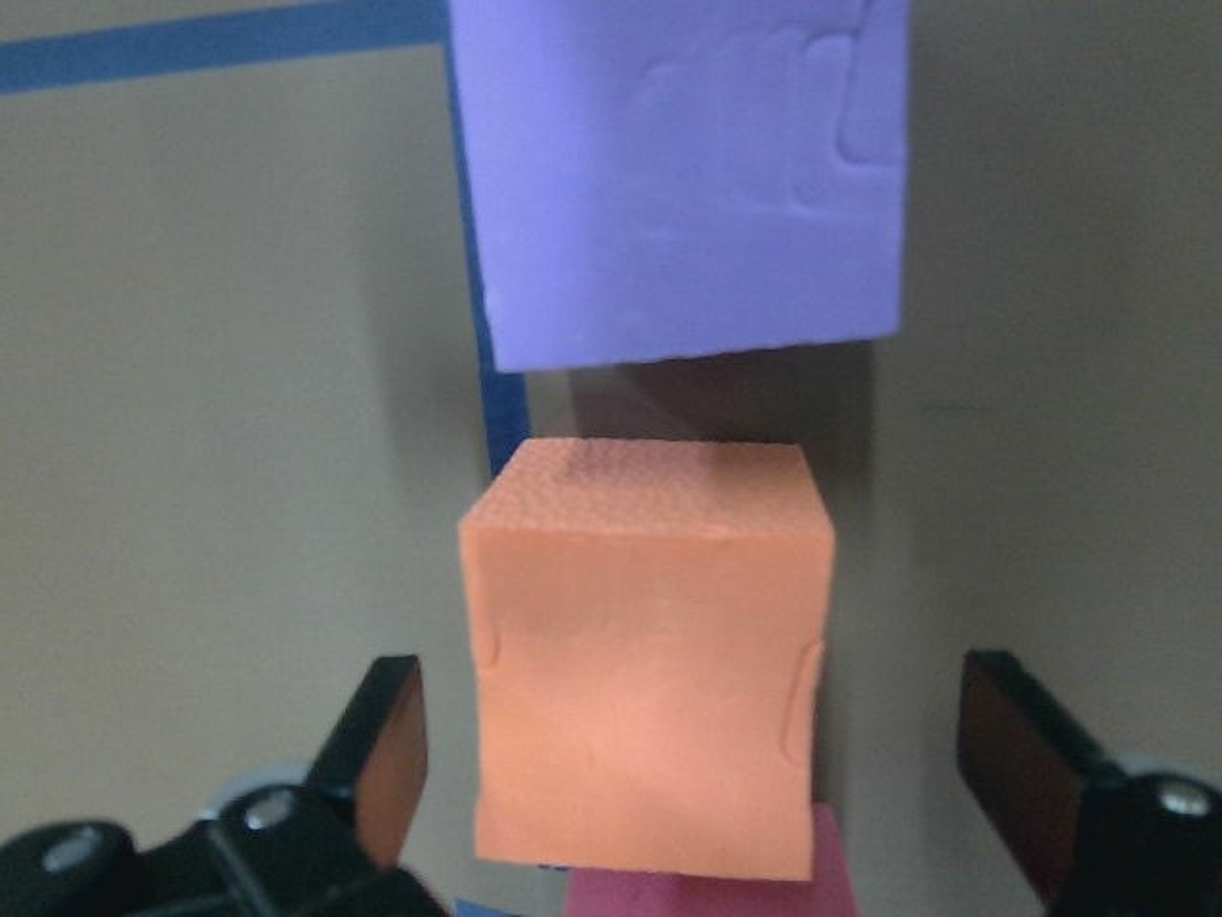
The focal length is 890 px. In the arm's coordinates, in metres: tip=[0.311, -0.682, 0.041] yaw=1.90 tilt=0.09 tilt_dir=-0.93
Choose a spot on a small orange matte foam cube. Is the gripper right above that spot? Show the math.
Small orange matte foam cube: at (652, 577)
Where the gripper would land: (690, 672)
Offset right in the picture ≈ -0.005 m
Offset up in the picture ≈ 0.027 m
Picture right, in the arm's axes = (cos(yaw), sin(yaw)) = (cos(1.90), sin(1.90)) = (-0.323, 0.946)
Picture up, in the arm's axes = (-sin(yaw), cos(yaw)) = (-0.946, -0.323)
Move = offset right × picture right + offset up × picture up = -0.005 × (-0.323, 0.946) + 0.027 × (-0.946, -0.323) = (-0.024, -0.013) m
Target = tip + move = (0.311, -0.682) + (-0.024, -0.013) = (0.287, -0.695) m
Distance to move = √((-0.024)² + (-0.013)²) = 0.027 m
Lined up (within 0.02 m)? 0.027 ≥ 0.02, so no
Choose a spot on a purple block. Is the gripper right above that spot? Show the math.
Purple block: at (684, 163)
Where the gripper would land: (690, 672)
Offset right in the picture ≈ 0.000 m
Offset up in the picture ≈ 0.083 m
Picture right, in the arm's axes = (cos(yaw), sin(yaw)) = (cos(1.90), sin(1.90)) = (-0.323, 0.946)
Picture up, in the arm's axes = (-sin(yaw), cos(yaw)) = (-0.946, -0.323)
Move = offset right × picture right + offset up × picture up = 0.000 × (-0.323, 0.946) + 0.083 × (-0.946, -0.323) = (-0.079, -0.027) m
Target = tip + move = (0.311, -0.682) + (-0.079, -0.027) = (0.232, -0.709) m
Distance to move = √((-0.079)² + (-0.027)²) = 0.083 m
Lined up (within 0.02 m)? 0.083 ≥ 0.02, so no
